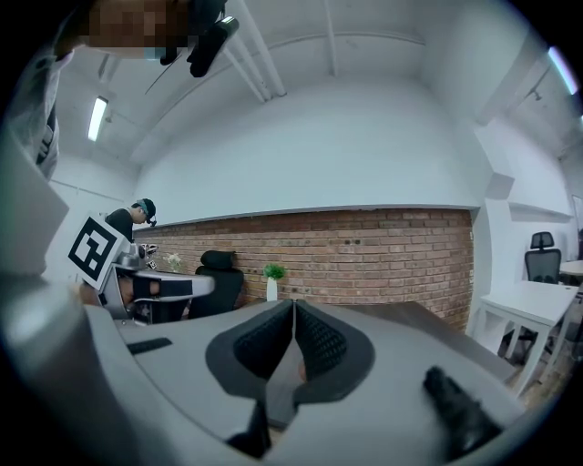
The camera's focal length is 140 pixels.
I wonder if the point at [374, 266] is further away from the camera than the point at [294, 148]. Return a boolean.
false
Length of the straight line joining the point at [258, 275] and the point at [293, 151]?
106 cm
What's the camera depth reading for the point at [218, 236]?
129 cm
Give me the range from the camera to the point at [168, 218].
144 cm
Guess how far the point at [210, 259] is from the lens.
110 cm
